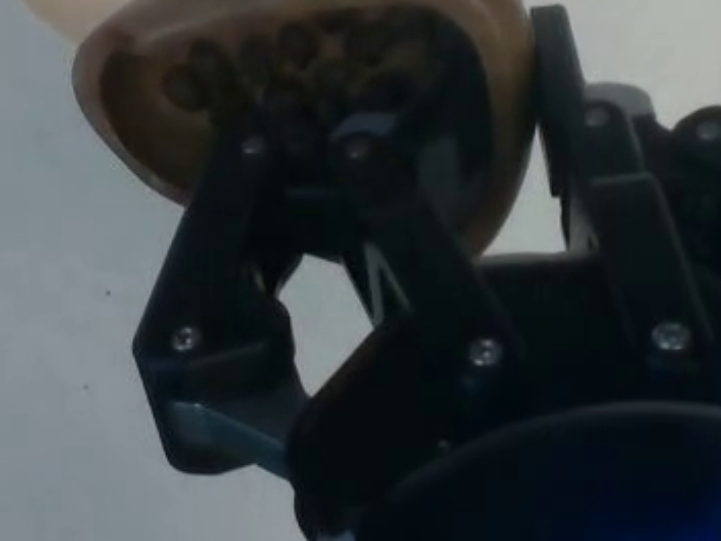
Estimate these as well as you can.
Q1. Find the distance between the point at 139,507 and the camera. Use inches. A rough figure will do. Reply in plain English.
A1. Relative to the camera, the point at 139,507 sits at a depth of 28 inches.

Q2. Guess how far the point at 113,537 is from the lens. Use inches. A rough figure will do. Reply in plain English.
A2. The distance between the lens and the point at 113,537 is 28 inches.

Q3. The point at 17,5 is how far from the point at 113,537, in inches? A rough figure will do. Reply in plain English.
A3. The direct distance between the point at 113,537 and the point at 17,5 works out to 14 inches.

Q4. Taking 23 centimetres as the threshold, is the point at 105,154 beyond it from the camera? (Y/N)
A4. Y

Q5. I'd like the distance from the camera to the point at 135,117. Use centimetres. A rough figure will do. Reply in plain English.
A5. In this image, the depth of the point at 135,117 is roughly 21 centimetres.

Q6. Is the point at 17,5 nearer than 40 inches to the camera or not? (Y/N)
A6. Y

